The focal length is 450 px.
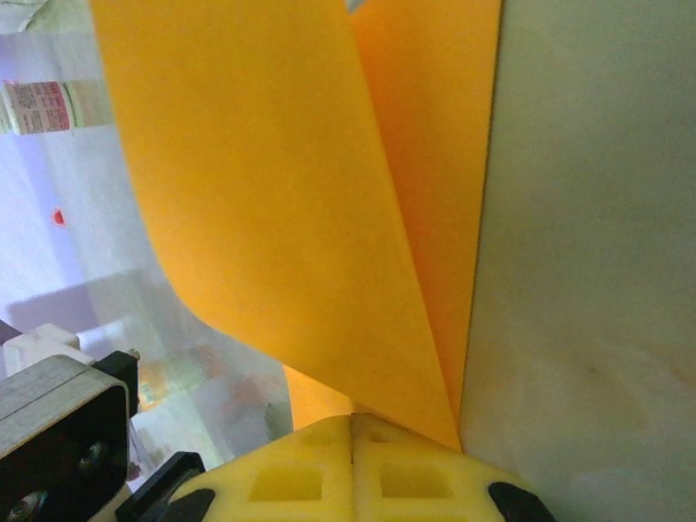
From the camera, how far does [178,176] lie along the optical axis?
0.072 m

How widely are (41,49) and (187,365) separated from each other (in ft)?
0.829

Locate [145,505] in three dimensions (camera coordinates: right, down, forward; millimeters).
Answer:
(-73, 88, 158)

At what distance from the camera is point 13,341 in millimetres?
140

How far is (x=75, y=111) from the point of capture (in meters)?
0.273

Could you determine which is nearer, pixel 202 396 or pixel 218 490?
pixel 218 490

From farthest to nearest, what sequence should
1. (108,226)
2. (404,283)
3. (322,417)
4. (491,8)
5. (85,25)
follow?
1. (108,226)
2. (85,25)
3. (322,417)
4. (404,283)
5. (491,8)

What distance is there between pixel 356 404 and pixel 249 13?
0.070 m

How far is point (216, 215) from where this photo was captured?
2.87 inches

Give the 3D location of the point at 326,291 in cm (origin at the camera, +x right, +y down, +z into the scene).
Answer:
(-0.4, 0.5, 7.3)

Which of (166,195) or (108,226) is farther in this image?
(108,226)

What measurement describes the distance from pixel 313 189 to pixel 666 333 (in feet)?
0.156

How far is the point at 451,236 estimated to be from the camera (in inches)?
2.46

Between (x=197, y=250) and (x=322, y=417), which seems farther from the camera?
(x=322, y=417)

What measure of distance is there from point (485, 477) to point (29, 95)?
0.312m

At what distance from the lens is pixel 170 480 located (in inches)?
6.67

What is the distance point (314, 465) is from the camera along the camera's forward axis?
7.1cm

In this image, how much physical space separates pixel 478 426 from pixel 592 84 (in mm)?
50

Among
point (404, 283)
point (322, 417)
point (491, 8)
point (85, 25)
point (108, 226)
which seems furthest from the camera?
point (108, 226)

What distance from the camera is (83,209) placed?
0.371m

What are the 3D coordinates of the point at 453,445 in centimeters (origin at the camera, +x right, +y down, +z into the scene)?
(1.7, 3.1, 7.4)

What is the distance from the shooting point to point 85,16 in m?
0.187

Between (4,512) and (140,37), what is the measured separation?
10.6 cm
